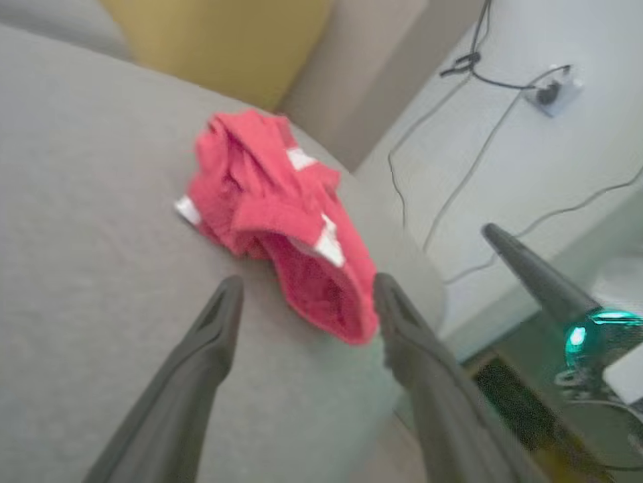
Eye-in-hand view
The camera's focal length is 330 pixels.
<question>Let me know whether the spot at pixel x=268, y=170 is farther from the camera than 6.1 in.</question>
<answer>yes</answer>
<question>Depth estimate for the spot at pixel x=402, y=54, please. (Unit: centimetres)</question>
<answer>about 71.4 cm</answer>
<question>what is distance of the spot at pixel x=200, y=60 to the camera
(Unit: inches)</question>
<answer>about 23.2 in</answer>
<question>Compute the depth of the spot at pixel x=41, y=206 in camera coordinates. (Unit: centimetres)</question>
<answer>about 15.7 cm</answer>
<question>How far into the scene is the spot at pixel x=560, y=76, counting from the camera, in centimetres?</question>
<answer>about 78.5 cm</answer>
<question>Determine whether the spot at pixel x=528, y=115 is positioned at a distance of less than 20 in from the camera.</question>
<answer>no</answer>
